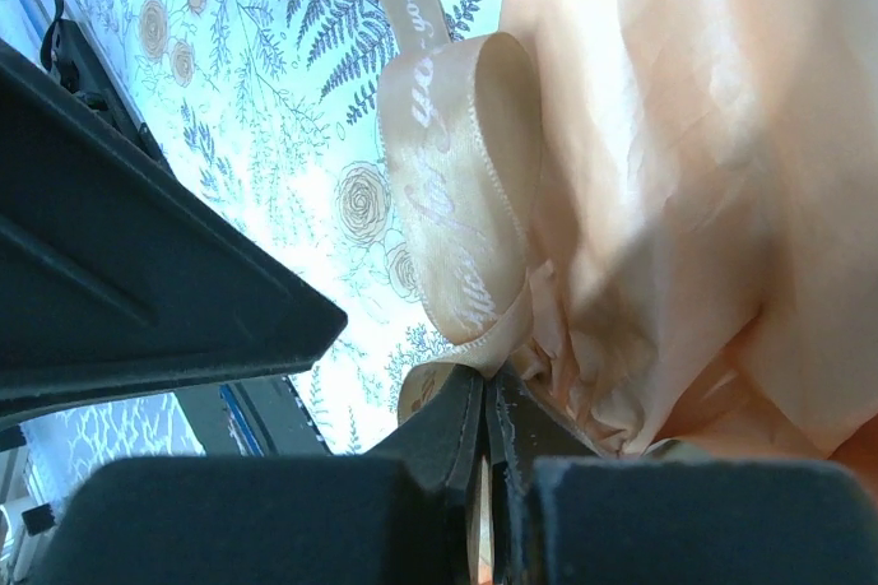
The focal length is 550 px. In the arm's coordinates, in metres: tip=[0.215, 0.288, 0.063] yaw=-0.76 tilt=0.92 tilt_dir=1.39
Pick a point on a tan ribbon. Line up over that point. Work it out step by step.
Tan ribbon: pixel (459, 92)
Where the gripper would land: (584, 324)
Error right in the picture ≈ 0.021 m, ignoring height (the point only appears left of the landing spot because of the viewpoint)
Error up in the picture ≈ 0.062 m
Picture right, in the arm's axes = (cos(yaw), sin(yaw)) = (cos(-0.76), sin(-0.76)) = (0.725, -0.689)
Picture up, in the arm's axes = (-sin(yaw), cos(yaw)) = (0.689, 0.725)
Move = error right × picture right + error up × picture up = 0.021 × (0.725, -0.689) + 0.062 × (0.689, 0.725) = (0.058, 0.030) m
New position = tip + move = (0.215, 0.288) + (0.058, 0.030) = (0.273, 0.318) m
Length of the move = √(0.058² + 0.030²) = 0.065 m
Already lined up (within 0.02 m)? 0.065 ≥ 0.02, so no
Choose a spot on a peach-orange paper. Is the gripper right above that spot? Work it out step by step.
Peach-orange paper: pixel (744, 108)
Where the gripper would land: (584, 324)
Error right in the picture ≈ 0.067 m
Error up in the picture ≈ 0.056 m
Picture right, in the arm's axes = (cos(yaw), sin(yaw)) = (cos(-0.76), sin(-0.76)) = (0.725, -0.689)
Picture up, in the arm's axes = (-sin(yaw), cos(yaw)) = (0.689, 0.725)
Move = error right × picture right + error up × picture up = 0.067 × (0.725, -0.689) + 0.056 × (0.689, 0.725) = (0.087, -0.006) m
New position = tip + move = (0.215, 0.288) + (0.087, -0.006) = (0.302, 0.282) m
Length of the move = √(0.087² + (-0.006)²) = 0.087 m
Lined up (within 0.02 m)? 0.087 ≥ 0.02, so no
